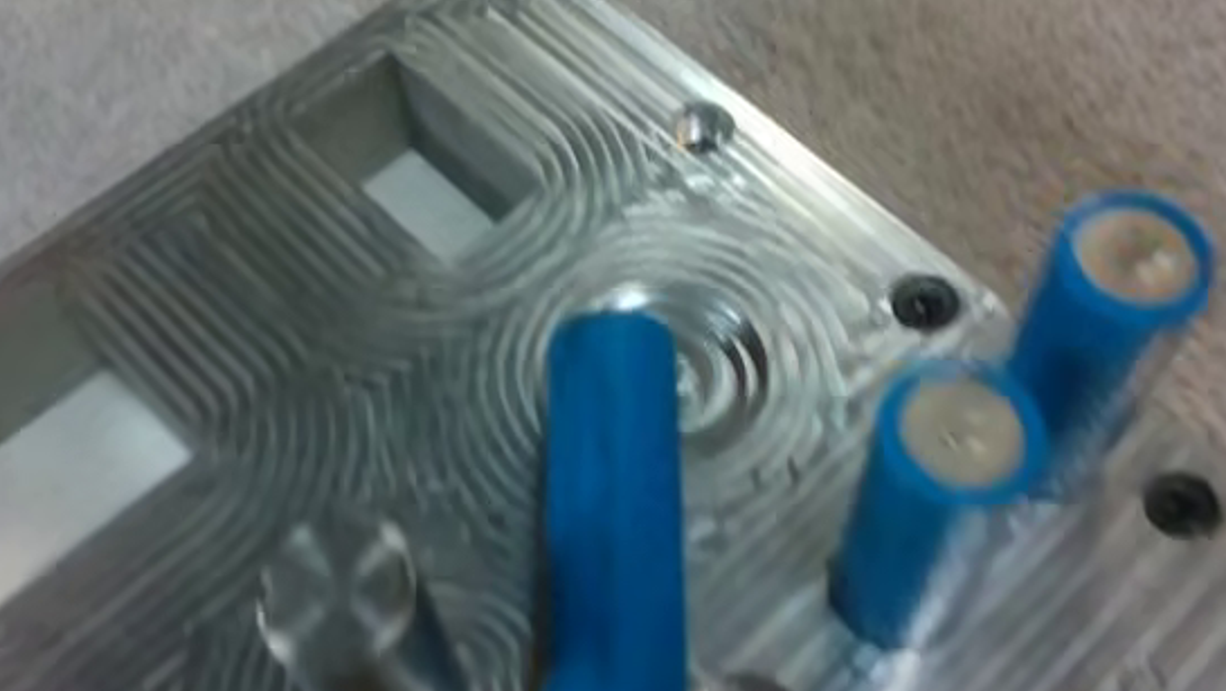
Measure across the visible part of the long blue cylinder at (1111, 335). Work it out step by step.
Physical span ≈ 1.7 cm
Endpoints: (1040, 285), (1157, 368)
Span in the image = √((1157 - 1040)² + (368 - 285)²) = 143 px
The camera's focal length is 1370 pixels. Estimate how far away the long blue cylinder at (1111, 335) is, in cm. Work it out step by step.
Depth = focal length × physical span / span in the image = 1370 × 1.7 / 143 = 16.3 cm
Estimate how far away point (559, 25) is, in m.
0.24
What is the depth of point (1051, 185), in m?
0.29
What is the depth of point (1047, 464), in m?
0.18
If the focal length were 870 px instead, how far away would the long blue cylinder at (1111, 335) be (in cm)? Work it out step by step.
Depth = focal length × physical span / span in the image = 870 × 1.7 / 143 = 10.3 cm
